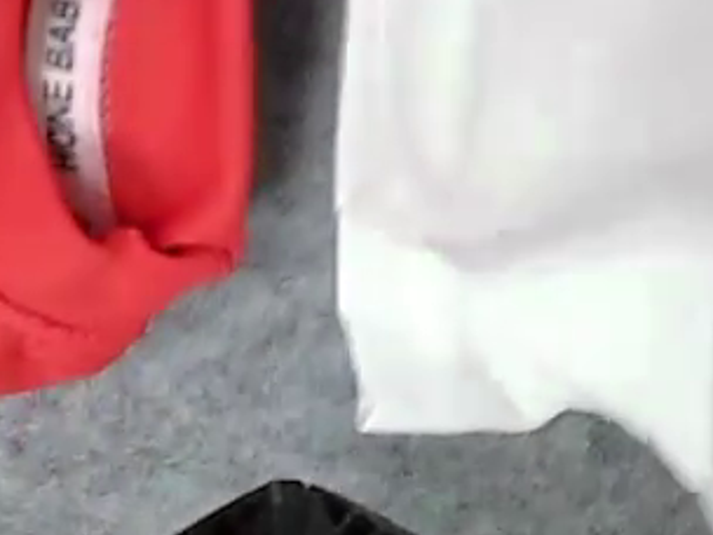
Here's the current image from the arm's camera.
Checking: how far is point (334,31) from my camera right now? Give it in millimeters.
approx. 150 millimeters
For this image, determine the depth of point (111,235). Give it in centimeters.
approx. 14.5 centimeters
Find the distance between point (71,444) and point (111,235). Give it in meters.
approx. 0.060 meters
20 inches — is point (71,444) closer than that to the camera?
yes
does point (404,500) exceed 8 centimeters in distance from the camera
yes
